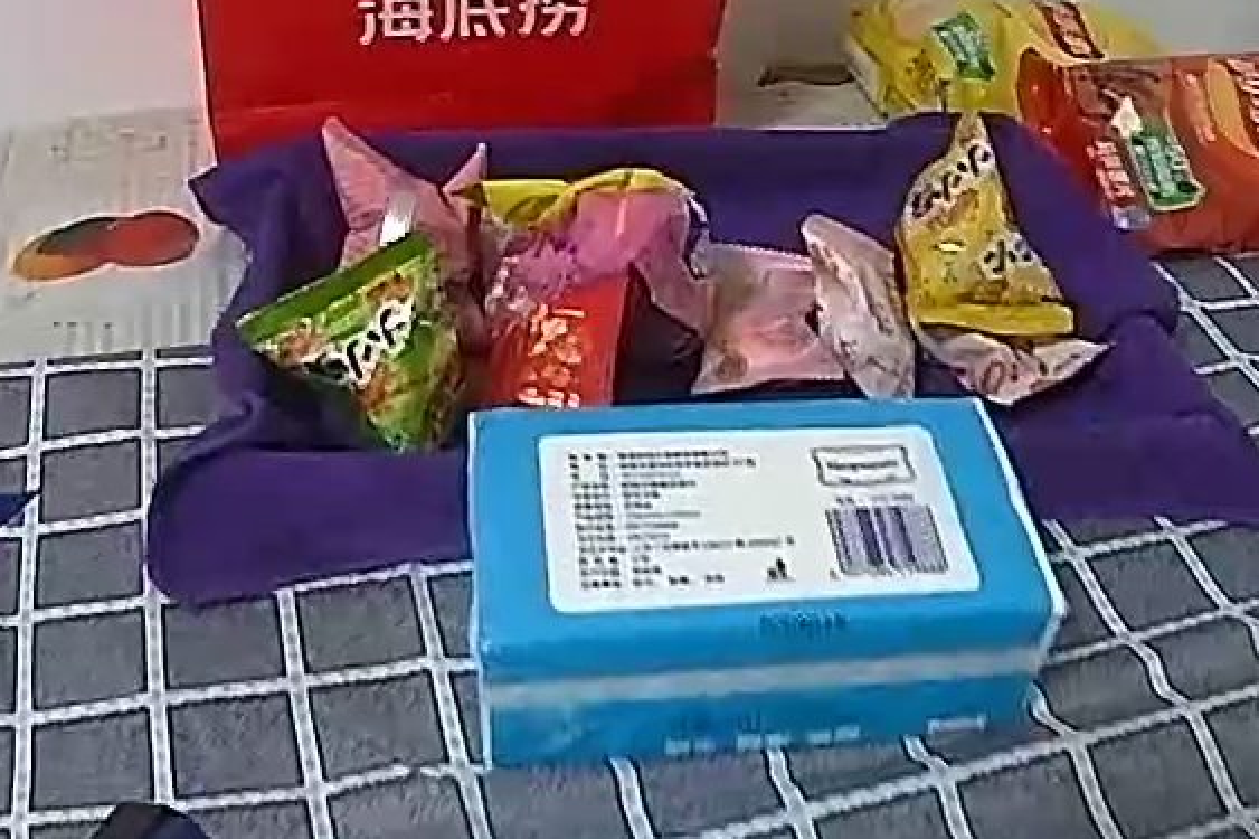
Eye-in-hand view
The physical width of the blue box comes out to 0.099 m.
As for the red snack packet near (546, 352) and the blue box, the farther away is the red snack packet.
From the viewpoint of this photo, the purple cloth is 0.393 m away.
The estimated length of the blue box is 0.154 m.
